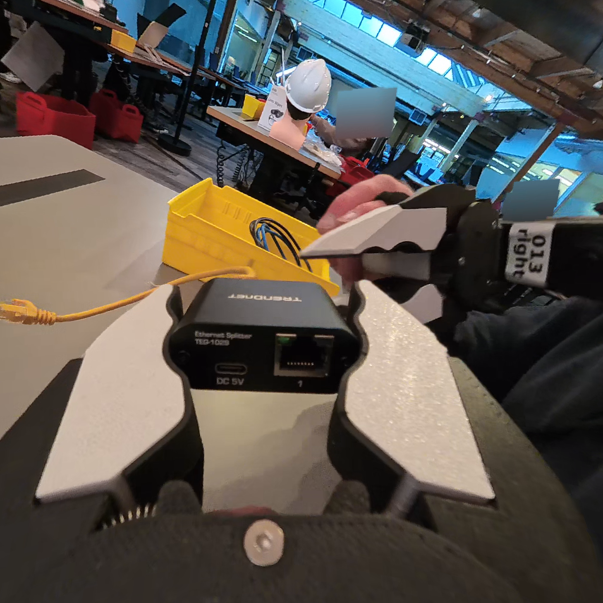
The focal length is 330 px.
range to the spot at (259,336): 3.6 inches
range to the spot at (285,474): 12.9 inches
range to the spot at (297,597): 1.7 inches
